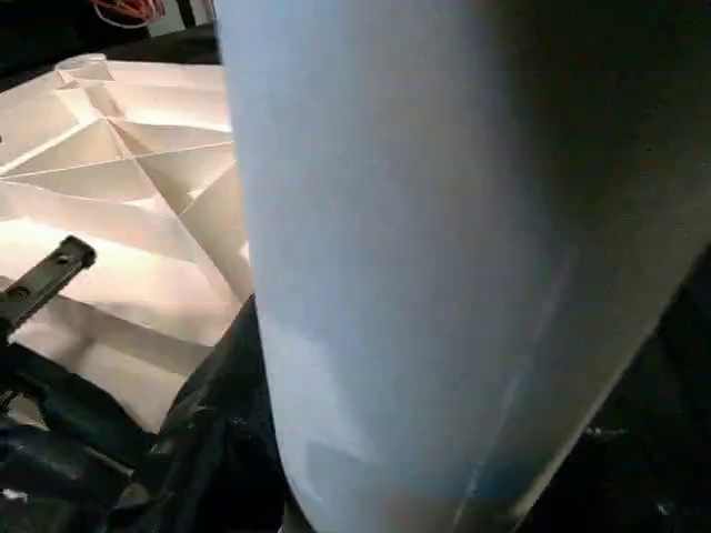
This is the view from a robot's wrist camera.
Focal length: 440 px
Find the depth of the leg @ 422,245.
1. 8.2 cm
2. 2.4 cm
3. 4.4 cm
3
Depth of point 424,224 from the viewer?
1. 2.0 cm
2. 4.3 cm
2
From this vantage point, how far off is point 211,152?
1. 8.8 cm
2. 35.5 cm
3. 17.7 cm
2
At what distance from the camera does point 208,86 appear?
1. 47.7 cm
2. 77.5 cm
1
At what distance from the camera does point 298,270 appear?
1. 3.7 cm
2. 7.3 cm
3. 5.2 cm
4. 10.3 cm
3
Distance between point 424,224 and the leg @ 422,245 please
0.2 cm
what is distance of point 509,100 to the camera
1. 3.7 cm
2. 38.7 cm
3. 8.1 cm
4. 17.7 cm
1
